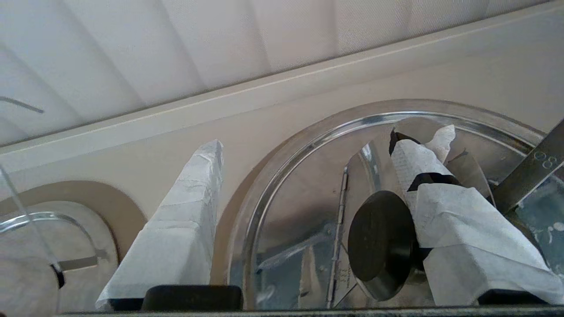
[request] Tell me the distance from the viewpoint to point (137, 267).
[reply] Point (137, 267) has a depth from the camera of 6.4 cm.
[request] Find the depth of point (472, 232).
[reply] Along the camera's viewing axis, point (472, 232) is 7.0 cm out.
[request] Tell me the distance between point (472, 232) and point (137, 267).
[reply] The 3D distance between point (472, 232) and point (137, 267) comes to 8.1 cm.
